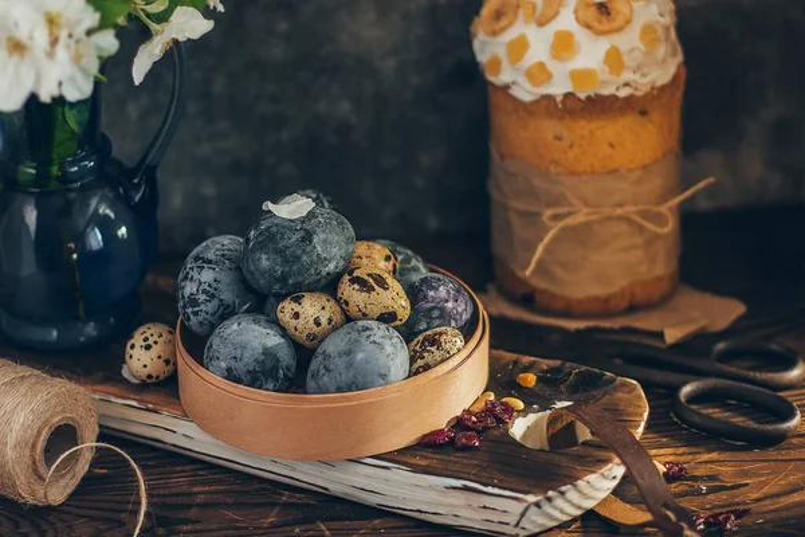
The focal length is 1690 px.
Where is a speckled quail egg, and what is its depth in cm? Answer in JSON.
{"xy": [373, 297], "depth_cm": 75.5}
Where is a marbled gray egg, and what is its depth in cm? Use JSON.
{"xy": [297, 251], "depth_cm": 75.1}
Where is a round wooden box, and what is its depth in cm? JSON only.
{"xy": [332, 411], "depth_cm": 72.1}
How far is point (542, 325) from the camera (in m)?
0.900
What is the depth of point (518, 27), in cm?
84.9
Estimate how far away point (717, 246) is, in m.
0.997
